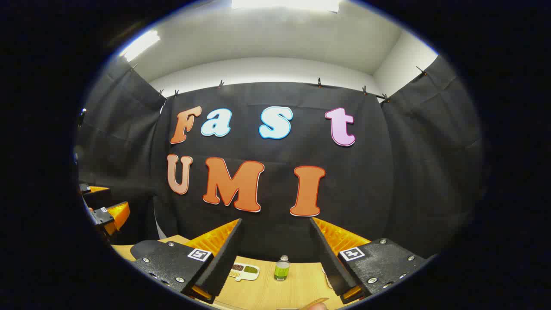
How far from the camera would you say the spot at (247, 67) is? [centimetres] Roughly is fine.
134 centimetres.

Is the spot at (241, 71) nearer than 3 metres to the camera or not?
Yes.

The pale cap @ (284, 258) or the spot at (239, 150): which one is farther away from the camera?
The spot at (239, 150).

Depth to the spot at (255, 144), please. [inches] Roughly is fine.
29 inches.

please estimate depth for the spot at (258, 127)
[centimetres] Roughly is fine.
76 centimetres.

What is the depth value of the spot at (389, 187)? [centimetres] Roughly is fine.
60 centimetres.

